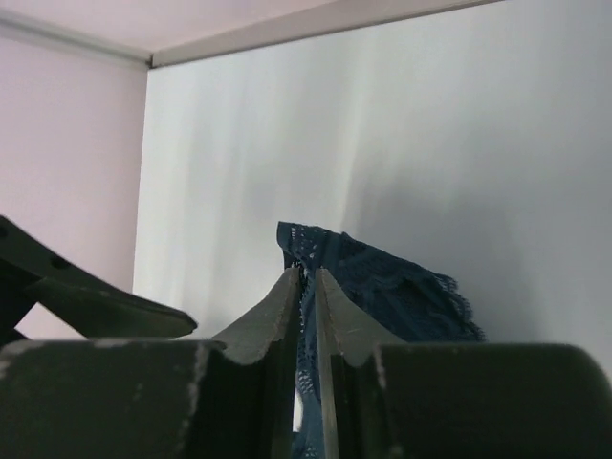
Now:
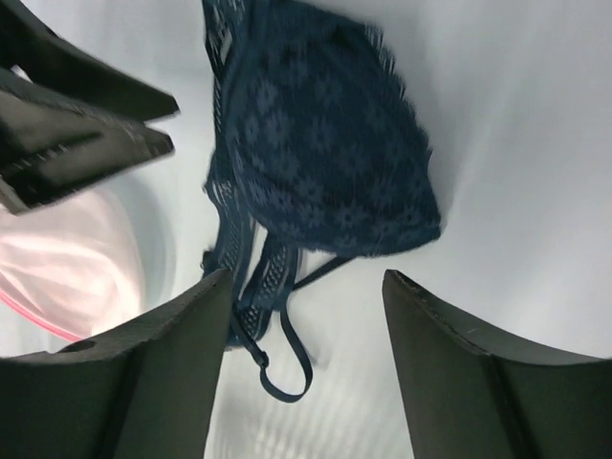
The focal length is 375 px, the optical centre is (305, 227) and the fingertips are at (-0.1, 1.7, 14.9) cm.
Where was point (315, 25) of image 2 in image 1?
[381, 276]
